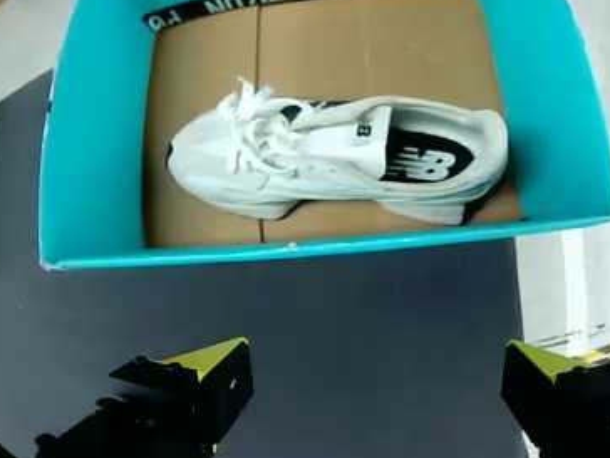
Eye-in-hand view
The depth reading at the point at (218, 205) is 32 cm.
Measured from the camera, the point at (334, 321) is 33 cm away.
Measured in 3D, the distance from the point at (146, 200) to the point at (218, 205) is 11 cm.
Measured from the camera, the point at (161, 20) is 36 cm away.
